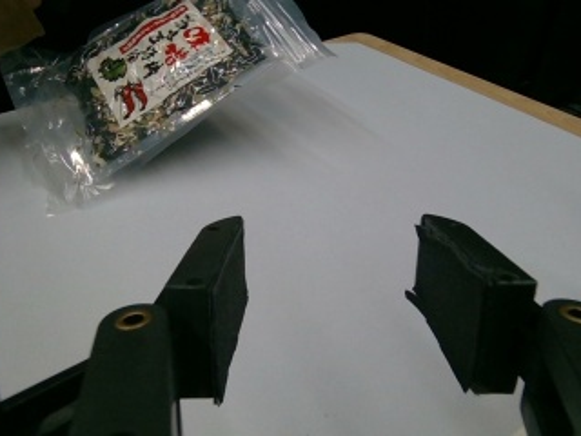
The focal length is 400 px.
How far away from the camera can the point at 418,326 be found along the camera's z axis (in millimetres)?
231

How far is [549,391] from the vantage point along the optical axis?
0.064 metres

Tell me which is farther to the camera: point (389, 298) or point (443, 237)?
point (389, 298)

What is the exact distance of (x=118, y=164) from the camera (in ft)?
1.113

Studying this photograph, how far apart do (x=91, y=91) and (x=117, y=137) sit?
6.3cm

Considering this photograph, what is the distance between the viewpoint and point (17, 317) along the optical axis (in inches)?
10.01

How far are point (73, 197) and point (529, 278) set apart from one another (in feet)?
1.180

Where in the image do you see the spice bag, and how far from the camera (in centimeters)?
[153, 77], 33.9 centimeters

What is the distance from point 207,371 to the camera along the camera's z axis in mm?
73

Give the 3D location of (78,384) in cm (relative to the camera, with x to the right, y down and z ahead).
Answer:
(-3.6, 2.8, 6.7)

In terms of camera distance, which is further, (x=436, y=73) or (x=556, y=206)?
(x=436, y=73)

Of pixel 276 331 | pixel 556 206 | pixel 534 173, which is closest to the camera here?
pixel 276 331

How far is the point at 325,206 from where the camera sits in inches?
12.44

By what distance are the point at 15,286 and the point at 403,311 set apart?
0.261 metres

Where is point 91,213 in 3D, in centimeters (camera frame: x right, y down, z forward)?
(-16.3, -0.4, 32.6)

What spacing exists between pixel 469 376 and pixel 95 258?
10.86 inches

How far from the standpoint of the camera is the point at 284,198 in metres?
0.325

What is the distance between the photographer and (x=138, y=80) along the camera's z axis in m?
0.345
